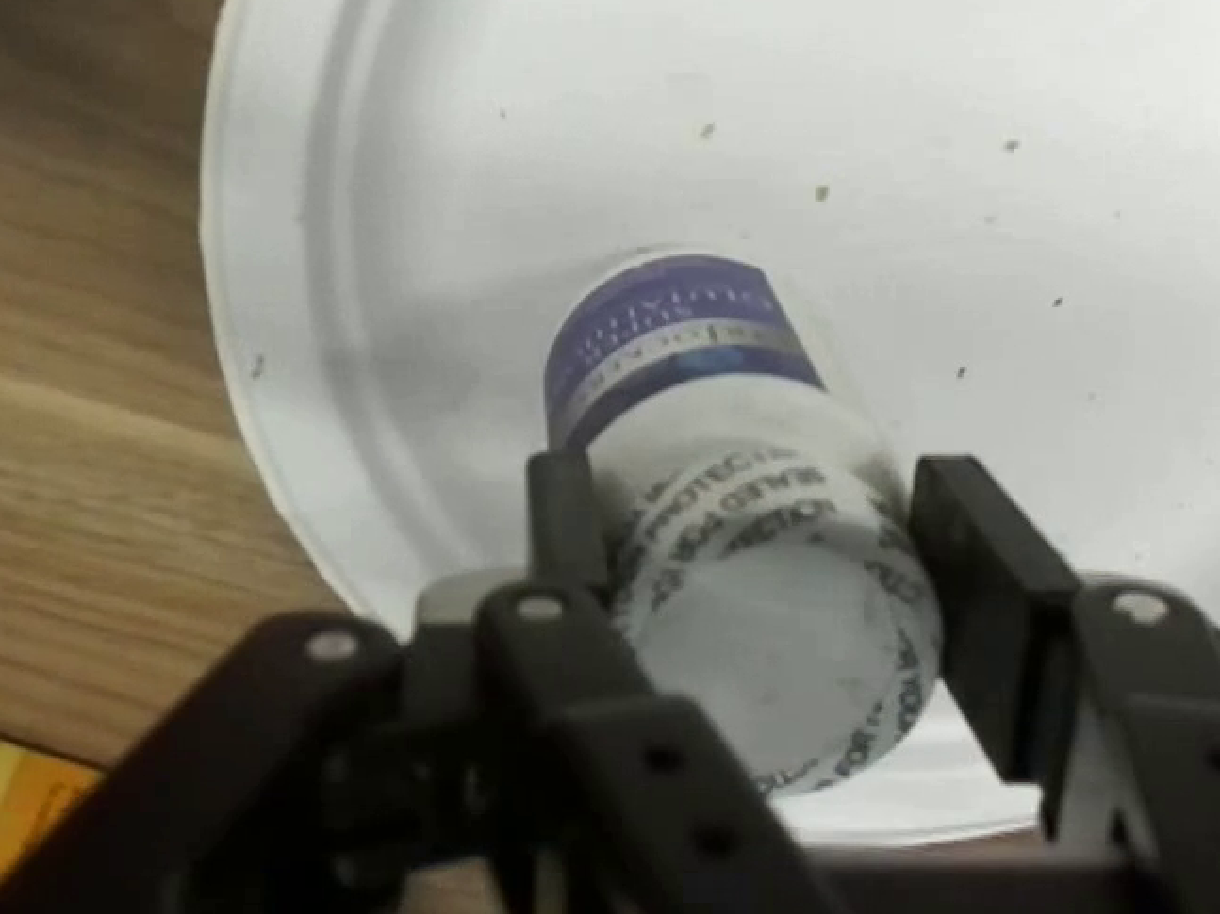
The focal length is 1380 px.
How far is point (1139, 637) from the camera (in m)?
0.121
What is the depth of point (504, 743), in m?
0.114
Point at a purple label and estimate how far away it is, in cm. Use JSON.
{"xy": [681, 319], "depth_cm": 19.0}
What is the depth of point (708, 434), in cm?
16.6
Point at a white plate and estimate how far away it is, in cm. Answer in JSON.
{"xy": [1109, 2], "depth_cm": 20.9}
